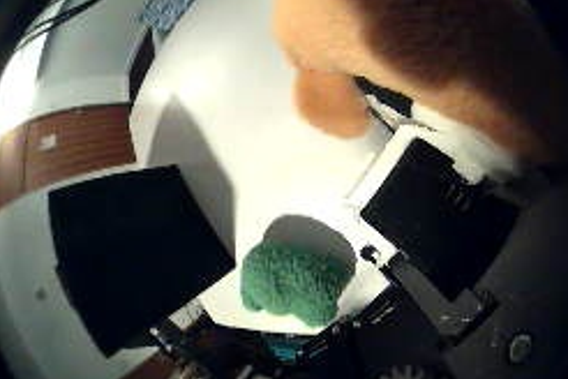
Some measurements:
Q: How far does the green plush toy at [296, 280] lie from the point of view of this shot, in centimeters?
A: Maybe 18.0 cm.
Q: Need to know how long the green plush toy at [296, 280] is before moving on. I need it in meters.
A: I'd put the green plush toy at [296, 280] at 0.116 m.
